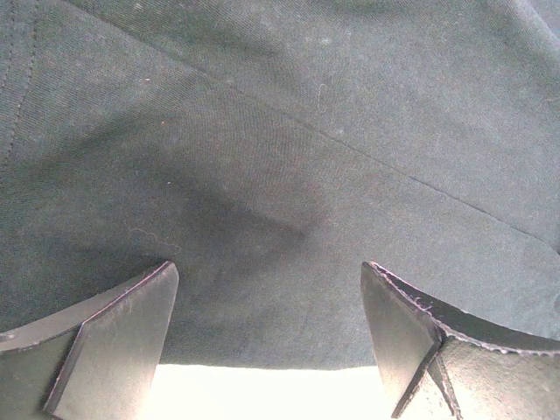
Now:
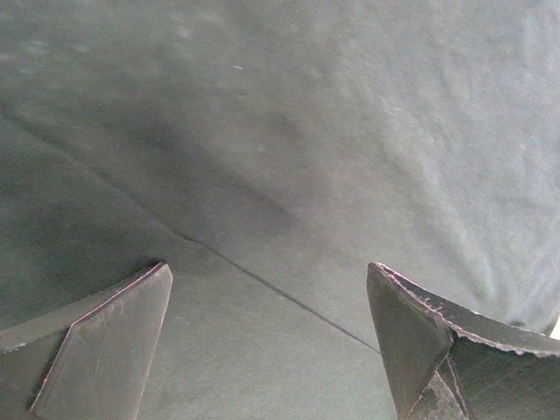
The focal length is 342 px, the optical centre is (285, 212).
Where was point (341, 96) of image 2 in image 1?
[293, 175]
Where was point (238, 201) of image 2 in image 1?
[213, 291]
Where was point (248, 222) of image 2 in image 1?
[228, 307]
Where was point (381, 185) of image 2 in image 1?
[360, 242]
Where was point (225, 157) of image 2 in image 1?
[189, 258]
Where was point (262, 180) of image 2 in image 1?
[232, 268]
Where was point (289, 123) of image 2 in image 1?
[245, 213]
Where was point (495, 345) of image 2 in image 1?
on the gripper
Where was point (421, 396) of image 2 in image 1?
on the gripper
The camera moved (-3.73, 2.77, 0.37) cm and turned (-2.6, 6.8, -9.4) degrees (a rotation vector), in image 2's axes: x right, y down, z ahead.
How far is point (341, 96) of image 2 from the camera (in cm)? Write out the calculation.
In image 1: (293, 175)
Lens distortion: small
Corrected for the turn = (293, 175) rotated by (2.6, -6.8, 9.4) degrees = (260, 158)
Disparity in x = 260 - 341 = -81 px
Pixels from centre = 260 - 285 = -25 px
Depth = (focal length · move right - pixels from centre · move ahead) / disparity = (342 · (-3.73) - (-25) · 0.37) / (-81) = (-1275.66 - (-9.25)) / (-81) = -1266.41 / (-81) = 15.6 cm
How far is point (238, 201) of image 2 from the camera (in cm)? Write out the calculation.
In image 1: (213, 291)
Lens distortion: small
Corrected for the turn = (213, 291) rotated by (2.6, -6.8, 9.4) degrees = (159, 261)
Disparity in x = 159 - 238 = -79 px
Pixels from centre = 159 - 285 = -126 px
Depth = (focal length · move right - pixels from centre · move ahead) / disparity = (342 · (-3.73) - (-126) · 0.37) / (-79) = (-1275.66 - (-46.62)) / (-79) = -1229.04 / (-79) = 15.6 cm
